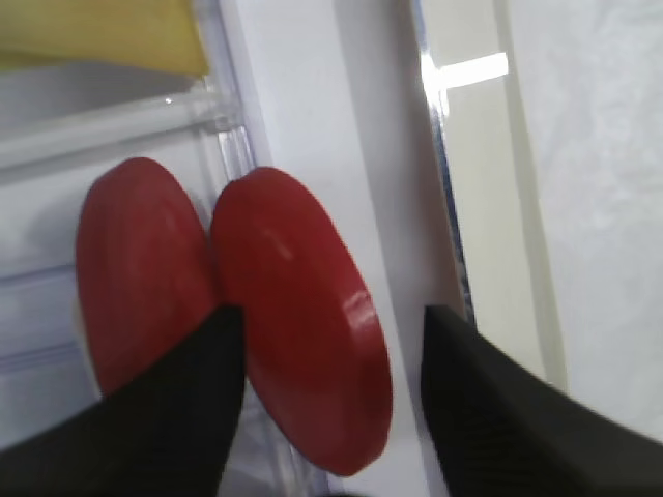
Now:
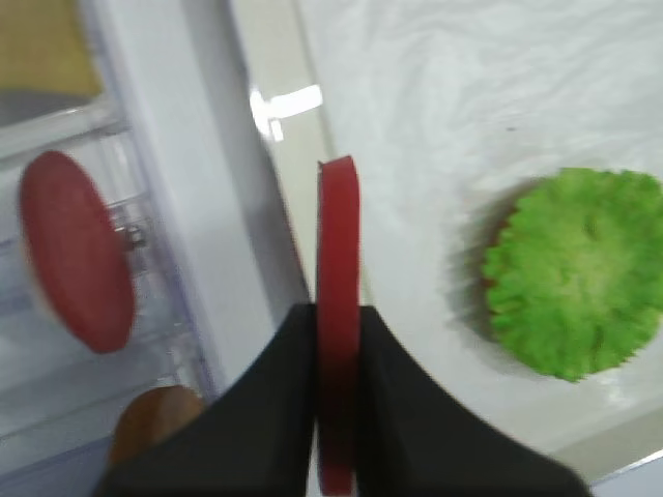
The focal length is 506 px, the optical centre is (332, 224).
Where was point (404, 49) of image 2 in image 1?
out of view
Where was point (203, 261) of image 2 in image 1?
hidden
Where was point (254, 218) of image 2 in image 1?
[399, 268]
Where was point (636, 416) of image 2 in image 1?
out of view
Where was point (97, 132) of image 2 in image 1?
[199, 127]
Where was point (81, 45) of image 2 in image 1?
[188, 1]
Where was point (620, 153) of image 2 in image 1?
out of view
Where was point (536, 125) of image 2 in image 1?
out of view
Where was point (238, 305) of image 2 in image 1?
hidden
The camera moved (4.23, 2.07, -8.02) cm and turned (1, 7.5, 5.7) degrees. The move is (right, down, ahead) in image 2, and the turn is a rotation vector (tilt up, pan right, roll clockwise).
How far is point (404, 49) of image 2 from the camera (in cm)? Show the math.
In image 1: out of view, so can't triangulate
Estimated depth ≈ 26.0 cm
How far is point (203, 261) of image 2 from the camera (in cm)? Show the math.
In image 1: hidden, so can't triangulate
Estimated depth ≈ 26.3 cm
